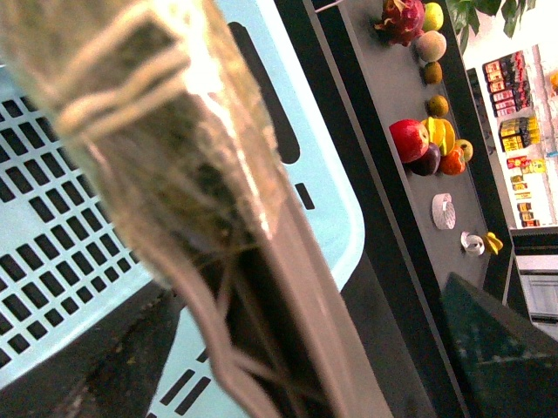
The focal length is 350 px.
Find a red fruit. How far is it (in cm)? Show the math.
Position in the image: (410, 134)
Endpoints: (404, 119), (418, 157)
Span in pixels = sqrt((418 - 404)^2 + (157 - 119)^2) = 40 px
True span ≈ 9.0 cm
Depth = focal length * true span / span in pixels = 350 * 9.0 / 40 = 78.8 cm
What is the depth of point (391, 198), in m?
0.717
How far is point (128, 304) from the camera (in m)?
0.081
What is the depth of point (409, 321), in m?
0.707
